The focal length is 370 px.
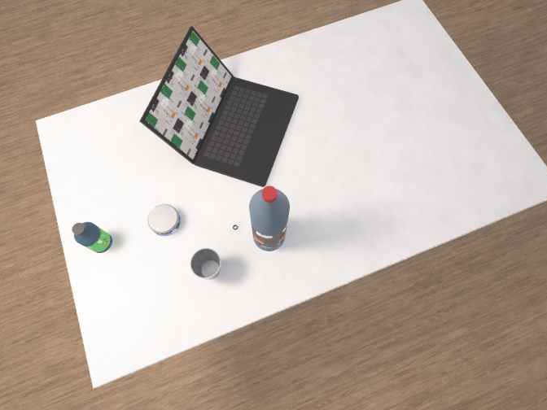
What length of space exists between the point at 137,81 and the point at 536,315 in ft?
7.39

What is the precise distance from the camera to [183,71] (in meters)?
1.02

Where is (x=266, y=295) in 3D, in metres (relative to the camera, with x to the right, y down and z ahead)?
(-0.020, 0.235, 0.962)

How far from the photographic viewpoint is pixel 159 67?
2078 millimetres

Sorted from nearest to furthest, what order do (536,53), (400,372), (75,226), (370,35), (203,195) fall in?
(75,226)
(203,195)
(370,35)
(400,372)
(536,53)

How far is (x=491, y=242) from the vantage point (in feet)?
5.76

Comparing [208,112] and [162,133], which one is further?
[208,112]

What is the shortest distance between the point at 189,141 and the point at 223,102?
18.5 centimetres

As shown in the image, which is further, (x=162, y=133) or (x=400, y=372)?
(x=400, y=372)

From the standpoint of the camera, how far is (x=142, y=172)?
1.08 m

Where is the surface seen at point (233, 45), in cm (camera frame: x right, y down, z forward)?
(-23.6, -92.1, 213.8)

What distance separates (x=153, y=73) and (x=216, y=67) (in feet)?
3.66

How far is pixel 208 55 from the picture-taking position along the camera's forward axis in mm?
1095

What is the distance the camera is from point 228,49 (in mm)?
2130

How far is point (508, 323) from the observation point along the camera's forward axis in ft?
5.36

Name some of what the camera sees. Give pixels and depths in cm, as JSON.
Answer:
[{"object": "can", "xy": [164, 220], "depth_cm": 99.1}, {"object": "bottle", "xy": [269, 218], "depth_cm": 76.9}, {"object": "cup", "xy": [205, 263], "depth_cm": 98.3}]

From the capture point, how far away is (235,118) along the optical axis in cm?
113.2

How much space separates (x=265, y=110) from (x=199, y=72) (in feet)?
0.74
